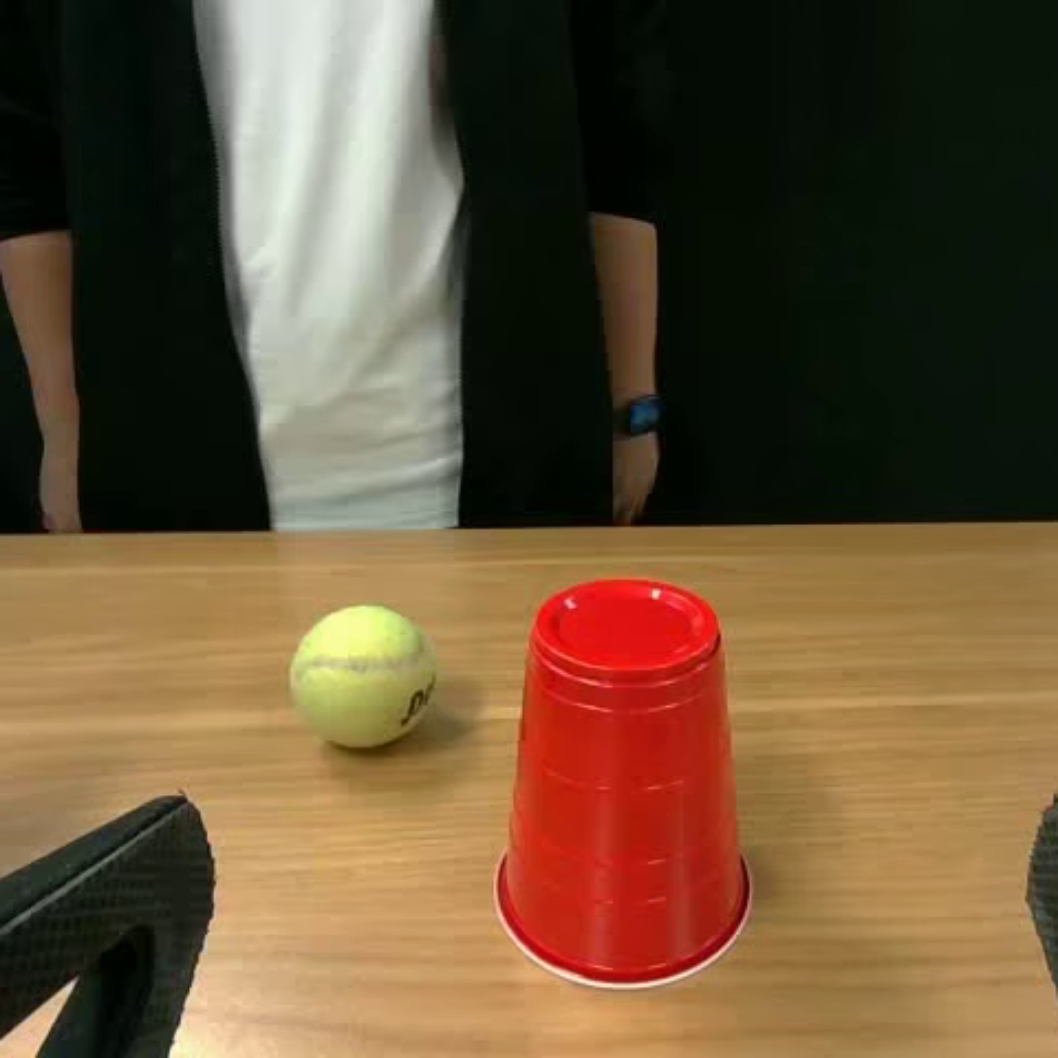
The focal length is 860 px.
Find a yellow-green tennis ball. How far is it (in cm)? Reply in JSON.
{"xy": [362, 666], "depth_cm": 36.9}
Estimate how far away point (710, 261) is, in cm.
76.3
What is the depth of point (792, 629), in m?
0.504
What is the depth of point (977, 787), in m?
0.378
